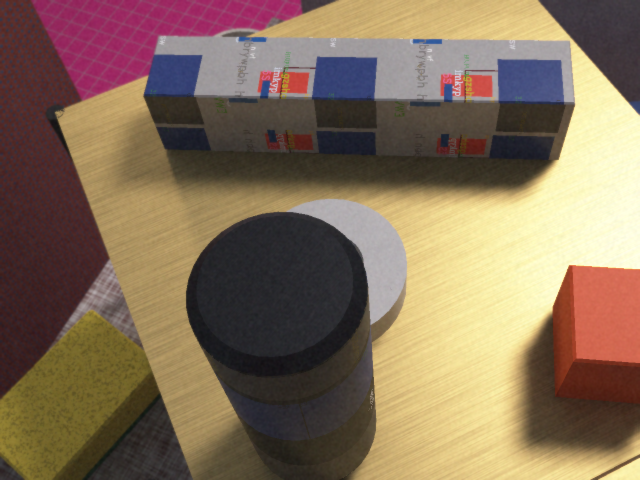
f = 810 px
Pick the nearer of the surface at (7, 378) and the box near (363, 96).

box near (363, 96)

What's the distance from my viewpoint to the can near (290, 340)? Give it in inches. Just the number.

8.7

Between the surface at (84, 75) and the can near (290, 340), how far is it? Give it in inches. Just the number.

72.1

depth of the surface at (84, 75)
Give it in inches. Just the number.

75.5

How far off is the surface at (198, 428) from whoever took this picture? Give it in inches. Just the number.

13.8

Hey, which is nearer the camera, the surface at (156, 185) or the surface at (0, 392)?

surface at (156, 185)

